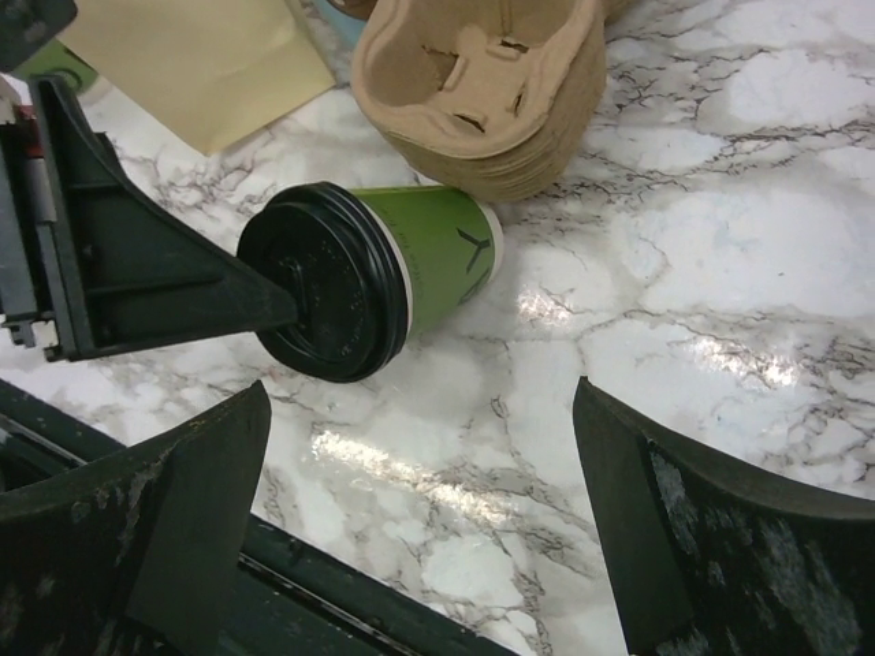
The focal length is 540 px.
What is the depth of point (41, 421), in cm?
43.0
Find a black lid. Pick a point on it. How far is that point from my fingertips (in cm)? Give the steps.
Where the fingertips would meet: at (419, 401), depth ≈ 14.9 cm
Black lid: at (315, 242), depth ≈ 21.0 cm
Forward = object depth − fingertip depth = 21.0 − 14.9 = 6.1 cm
Right of the fingertips ≈ -4.3 cm
Down from the fingertips ≈ -5.4 cm
Total distance = √(forward² + right² + down²) = √(6.1² + (-4.3)² + (-5.4)²) = 9.2 cm
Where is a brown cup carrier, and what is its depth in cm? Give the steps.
Location: (484, 89)
Opposite edges: (357, 100), (598, 100)
Span in the image = 598 − 357 = 241 px
Real span ≈ 11.6 cm
Depth = focal length × real span / span in the image = 540 × 11.6 / 241 = 26.0 cm
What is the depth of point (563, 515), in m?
0.292
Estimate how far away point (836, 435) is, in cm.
25.6
